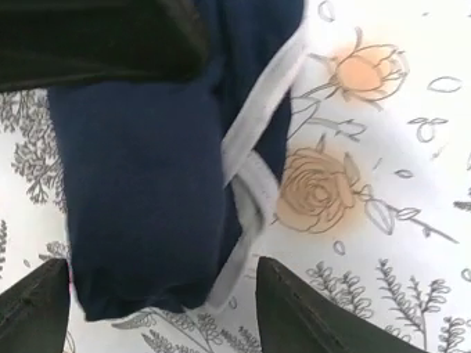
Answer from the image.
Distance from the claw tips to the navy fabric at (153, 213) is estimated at 2 centimetres.
